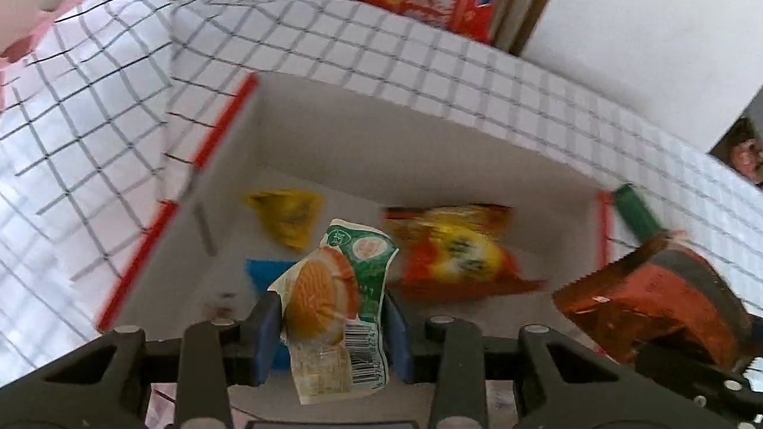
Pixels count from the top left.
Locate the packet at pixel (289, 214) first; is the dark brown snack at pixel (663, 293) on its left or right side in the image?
right
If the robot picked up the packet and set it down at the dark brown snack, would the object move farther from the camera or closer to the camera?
closer
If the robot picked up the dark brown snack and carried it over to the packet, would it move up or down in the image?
up
